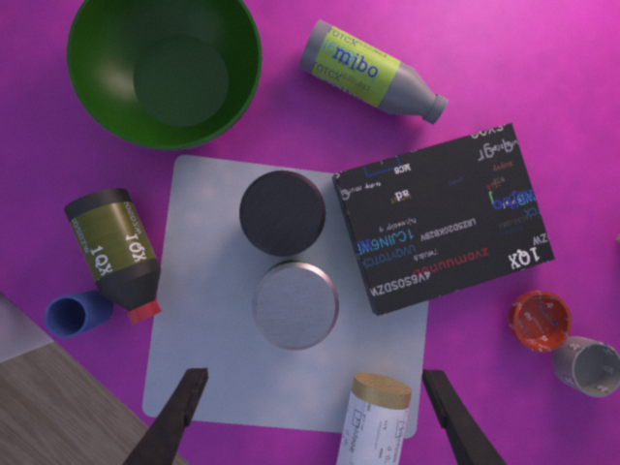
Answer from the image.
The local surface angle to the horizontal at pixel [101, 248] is 5 deg.
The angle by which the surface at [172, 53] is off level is 0 deg.
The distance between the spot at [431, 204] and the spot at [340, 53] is 7.3 inches.
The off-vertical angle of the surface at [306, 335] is 90 deg.
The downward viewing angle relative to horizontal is 85 deg.
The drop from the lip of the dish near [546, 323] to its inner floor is 0.8 inches.
